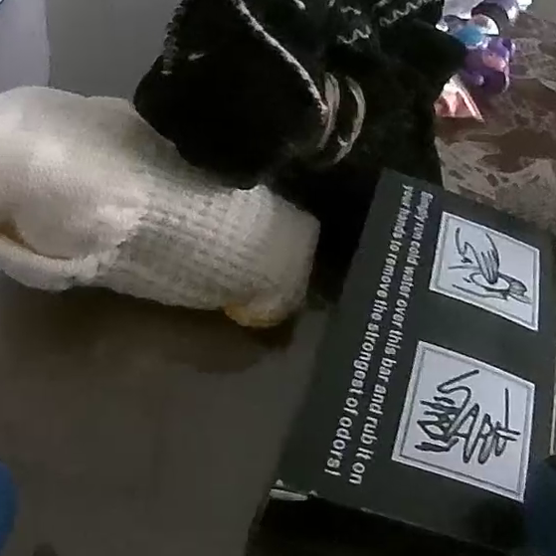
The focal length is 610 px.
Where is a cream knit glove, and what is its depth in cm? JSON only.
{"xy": [67, 189], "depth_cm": 14.4}
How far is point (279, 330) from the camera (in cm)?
18.2
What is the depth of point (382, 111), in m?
0.179
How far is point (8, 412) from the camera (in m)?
0.154
